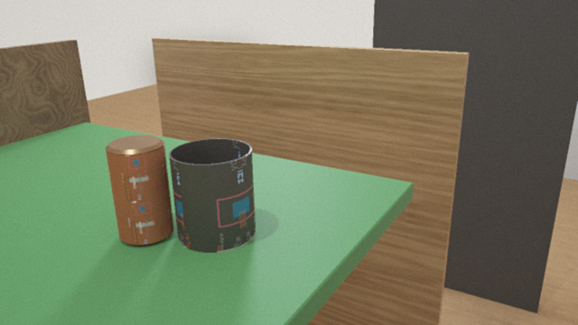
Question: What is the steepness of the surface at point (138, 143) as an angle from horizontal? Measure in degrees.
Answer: 0 degrees

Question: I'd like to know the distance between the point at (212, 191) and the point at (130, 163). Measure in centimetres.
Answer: 10 cm

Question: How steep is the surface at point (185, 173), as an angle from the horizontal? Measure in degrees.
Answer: 90 degrees

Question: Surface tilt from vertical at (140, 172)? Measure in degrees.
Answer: 0 degrees

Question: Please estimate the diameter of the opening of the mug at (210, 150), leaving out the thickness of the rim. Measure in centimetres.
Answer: 9 cm

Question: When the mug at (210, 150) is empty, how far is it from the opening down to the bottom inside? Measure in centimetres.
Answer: 10 cm

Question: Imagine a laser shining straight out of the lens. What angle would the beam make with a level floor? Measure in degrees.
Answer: 20 degrees

